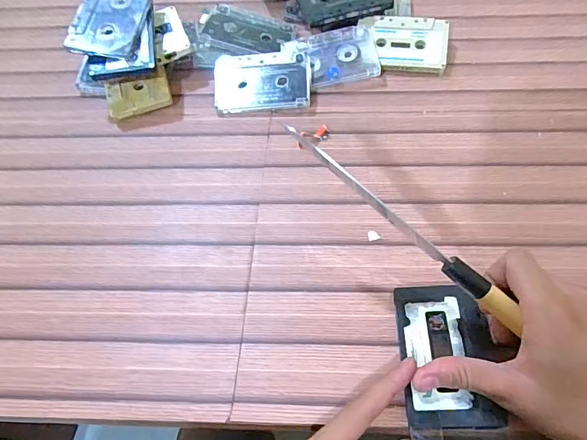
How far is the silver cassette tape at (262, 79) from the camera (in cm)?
46.4
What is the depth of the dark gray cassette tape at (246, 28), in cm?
49.8
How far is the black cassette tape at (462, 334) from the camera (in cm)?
30.5
